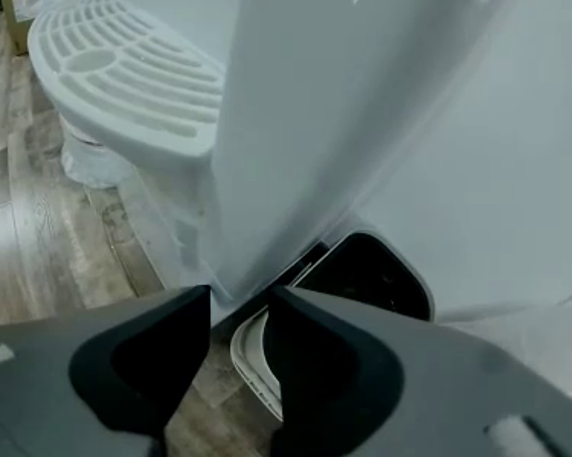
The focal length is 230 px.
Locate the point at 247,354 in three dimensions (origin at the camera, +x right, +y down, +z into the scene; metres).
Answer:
(-0.054, 0.199, 0.351)

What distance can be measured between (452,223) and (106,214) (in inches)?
26.67

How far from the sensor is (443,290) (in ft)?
1.22

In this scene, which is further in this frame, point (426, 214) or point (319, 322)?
point (426, 214)

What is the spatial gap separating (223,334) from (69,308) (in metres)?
0.31

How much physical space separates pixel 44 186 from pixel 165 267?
16.52 inches

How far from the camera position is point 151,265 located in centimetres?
43.7

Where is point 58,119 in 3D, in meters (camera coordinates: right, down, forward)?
(-0.743, -0.324, 0.471)

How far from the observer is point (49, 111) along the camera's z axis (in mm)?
466

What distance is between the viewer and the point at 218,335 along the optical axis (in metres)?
0.43

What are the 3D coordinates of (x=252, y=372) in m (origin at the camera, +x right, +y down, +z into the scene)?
(-0.045, 0.229, 0.347)

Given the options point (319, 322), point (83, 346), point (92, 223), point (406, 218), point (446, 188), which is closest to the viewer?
point (83, 346)

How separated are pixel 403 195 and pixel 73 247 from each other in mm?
644

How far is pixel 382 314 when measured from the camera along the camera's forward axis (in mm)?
81

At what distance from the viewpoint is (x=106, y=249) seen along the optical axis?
410 millimetres

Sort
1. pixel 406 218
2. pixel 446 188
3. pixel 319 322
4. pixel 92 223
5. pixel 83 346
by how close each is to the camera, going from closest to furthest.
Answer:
pixel 83 346, pixel 319 322, pixel 446 188, pixel 406 218, pixel 92 223

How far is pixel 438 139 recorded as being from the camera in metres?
0.29

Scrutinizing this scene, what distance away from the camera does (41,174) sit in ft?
1.30

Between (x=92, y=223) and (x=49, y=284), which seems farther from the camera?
(x=92, y=223)

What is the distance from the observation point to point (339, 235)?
1.383ft

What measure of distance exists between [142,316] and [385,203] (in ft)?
1.21

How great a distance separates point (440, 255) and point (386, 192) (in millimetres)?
135

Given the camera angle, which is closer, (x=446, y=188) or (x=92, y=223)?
(x=446, y=188)
